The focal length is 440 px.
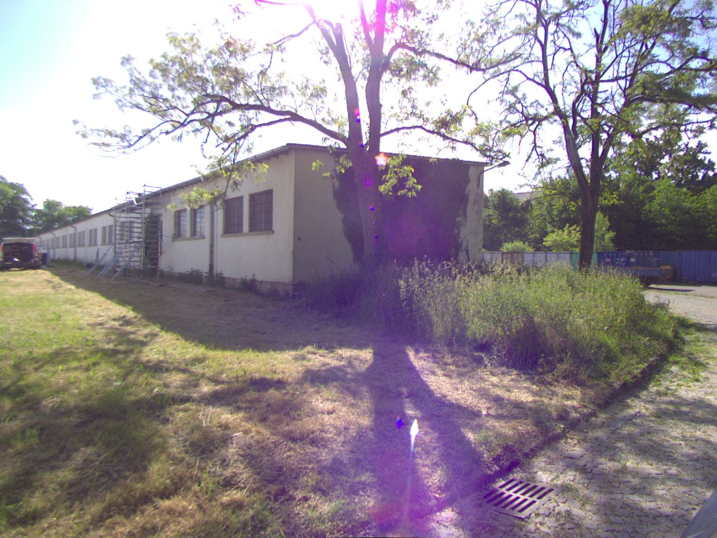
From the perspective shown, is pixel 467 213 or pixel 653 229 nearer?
pixel 467 213

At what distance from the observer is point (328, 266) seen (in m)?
14.4

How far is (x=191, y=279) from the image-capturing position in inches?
779

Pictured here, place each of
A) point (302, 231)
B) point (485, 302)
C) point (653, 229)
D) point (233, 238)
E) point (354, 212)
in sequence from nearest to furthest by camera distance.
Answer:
point (485, 302) < point (302, 231) < point (354, 212) < point (233, 238) < point (653, 229)

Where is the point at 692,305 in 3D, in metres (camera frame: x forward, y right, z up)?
(16.14, 12.50, -1.30)

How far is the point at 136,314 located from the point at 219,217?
8671mm

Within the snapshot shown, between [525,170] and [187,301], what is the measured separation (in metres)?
14.7

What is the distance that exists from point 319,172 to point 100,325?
25.5 ft

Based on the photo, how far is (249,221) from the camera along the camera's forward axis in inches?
629

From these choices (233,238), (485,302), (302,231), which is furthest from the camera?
(233,238)

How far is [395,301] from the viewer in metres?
8.69

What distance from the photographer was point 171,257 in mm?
22485

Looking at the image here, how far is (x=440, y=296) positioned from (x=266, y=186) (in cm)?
821

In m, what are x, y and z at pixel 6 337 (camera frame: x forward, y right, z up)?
(6.84, -5.21, -0.98)

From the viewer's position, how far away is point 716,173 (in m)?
73.3

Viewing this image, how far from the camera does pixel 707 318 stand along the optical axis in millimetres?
12827

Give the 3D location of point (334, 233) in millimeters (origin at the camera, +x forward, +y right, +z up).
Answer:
(14526, -788, 1102)

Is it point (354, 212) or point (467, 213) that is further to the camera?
point (467, 213)

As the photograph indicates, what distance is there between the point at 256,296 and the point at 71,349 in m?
7.48

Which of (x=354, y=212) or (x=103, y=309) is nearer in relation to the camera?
(x=103, y=309)

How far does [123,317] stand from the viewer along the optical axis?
9.47 metres

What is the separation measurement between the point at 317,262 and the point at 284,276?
110cm

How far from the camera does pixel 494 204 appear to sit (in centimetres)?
6657
